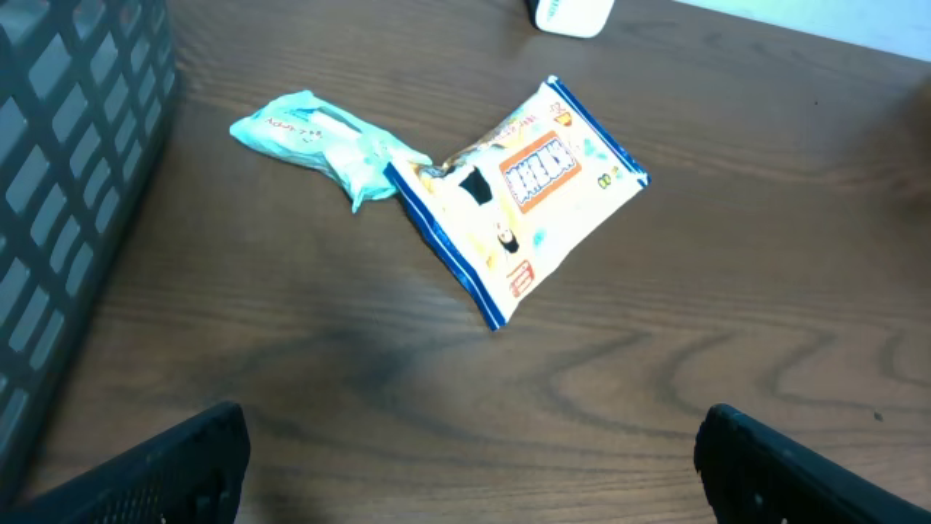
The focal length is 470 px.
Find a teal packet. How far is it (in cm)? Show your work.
Pixel: (298, 130)
Opposite edges: (265, 107), (394, 186)
Size in the image = sqrt((394 - 265)**2 + (186 - 107)**2) = 151 px
Real size ~ 11.0 cm
Depth = focal length * real size / size in the image = 470 * 11.0 / 151 = 34.2 cm
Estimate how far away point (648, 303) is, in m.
0.371
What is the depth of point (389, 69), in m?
0.430
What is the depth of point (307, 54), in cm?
41.2
